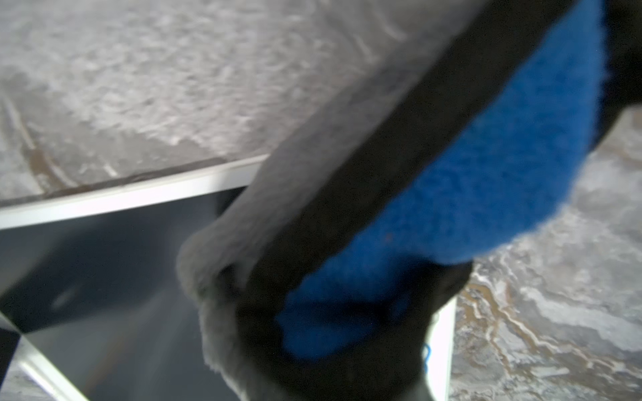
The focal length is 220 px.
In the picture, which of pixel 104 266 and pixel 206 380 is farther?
pixel 206 380

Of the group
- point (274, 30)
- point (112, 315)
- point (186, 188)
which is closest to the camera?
point (274, 30)

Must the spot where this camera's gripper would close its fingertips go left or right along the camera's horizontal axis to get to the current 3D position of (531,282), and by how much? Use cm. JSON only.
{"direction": "right", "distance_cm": 8.9}

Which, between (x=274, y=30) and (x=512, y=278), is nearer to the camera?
(x=274, y=30)

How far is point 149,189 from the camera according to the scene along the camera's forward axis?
0.280 ft

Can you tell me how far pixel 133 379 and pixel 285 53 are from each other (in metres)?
0.185

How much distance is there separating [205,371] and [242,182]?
4.45 inches

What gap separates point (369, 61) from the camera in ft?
0.213

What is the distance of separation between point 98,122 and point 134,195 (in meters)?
0.026

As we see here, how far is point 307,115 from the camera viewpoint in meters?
0.071

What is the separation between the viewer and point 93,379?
0.449 ft

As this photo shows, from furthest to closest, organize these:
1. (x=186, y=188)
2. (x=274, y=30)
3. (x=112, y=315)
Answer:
(x=112, y=315) > (x=186, y=188) > (x=274, y=30)

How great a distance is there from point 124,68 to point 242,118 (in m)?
0.038

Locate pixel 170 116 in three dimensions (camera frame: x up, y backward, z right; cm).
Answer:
(2.5, -7.4, -4.7)

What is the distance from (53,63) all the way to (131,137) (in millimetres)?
28

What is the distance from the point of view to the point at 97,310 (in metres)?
0.112

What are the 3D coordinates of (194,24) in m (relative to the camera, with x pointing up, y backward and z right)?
(0.046, -0.063, -0.034)

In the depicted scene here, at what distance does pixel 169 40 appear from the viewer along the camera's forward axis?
6.5 centimetres

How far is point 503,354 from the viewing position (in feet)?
0.367

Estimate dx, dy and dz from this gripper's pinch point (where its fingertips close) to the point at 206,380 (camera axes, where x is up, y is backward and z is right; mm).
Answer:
(-48, -35, -63)

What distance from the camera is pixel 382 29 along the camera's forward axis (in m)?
0.062

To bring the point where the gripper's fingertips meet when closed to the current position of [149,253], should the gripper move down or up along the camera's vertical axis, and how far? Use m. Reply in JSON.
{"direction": "up", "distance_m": 0.029}

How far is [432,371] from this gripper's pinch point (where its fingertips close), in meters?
0.073

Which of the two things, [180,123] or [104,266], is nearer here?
[180,123]

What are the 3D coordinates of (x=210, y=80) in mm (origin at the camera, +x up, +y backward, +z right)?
(34, -69, -32)

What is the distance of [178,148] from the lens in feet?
0.257

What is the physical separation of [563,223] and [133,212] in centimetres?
16.2
